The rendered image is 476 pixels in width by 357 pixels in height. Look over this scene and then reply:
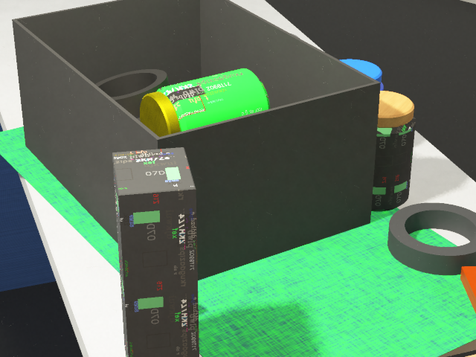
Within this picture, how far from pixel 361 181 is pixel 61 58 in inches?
13.90

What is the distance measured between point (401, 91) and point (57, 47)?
2.399 meters

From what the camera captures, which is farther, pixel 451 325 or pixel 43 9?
pixel 43 9

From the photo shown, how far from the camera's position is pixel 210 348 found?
3.129 ft

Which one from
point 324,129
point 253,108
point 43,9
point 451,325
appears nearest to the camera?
point 451,325

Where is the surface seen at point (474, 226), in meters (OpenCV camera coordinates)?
(0.253, 0.051, 1.104)

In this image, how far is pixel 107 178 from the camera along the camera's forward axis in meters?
1.091

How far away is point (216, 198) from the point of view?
1018mm

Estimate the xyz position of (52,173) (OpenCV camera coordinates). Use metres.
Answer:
(-0.225, -0.006, 1.250)

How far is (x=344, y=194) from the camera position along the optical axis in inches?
43.76

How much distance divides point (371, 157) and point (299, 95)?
5.58 inches

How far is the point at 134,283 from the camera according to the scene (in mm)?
839

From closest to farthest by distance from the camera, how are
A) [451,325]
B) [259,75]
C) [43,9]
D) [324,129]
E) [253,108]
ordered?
[451,325]
[324,129]
[253,108]
[259,75]
[43,9]

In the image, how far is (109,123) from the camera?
104.6cm

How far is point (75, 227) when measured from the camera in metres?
1.142

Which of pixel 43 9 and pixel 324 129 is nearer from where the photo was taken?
pixel 324 129

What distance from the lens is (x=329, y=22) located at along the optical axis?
414.2 cm

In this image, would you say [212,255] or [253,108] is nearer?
[212,255]

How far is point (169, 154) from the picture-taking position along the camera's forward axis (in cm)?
85.7

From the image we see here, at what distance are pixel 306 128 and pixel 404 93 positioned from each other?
2.545 m

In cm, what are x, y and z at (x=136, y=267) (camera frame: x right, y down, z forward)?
(-8.2, 7.2, 83.1)

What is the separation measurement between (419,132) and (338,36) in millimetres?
872

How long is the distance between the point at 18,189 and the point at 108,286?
1.387 m
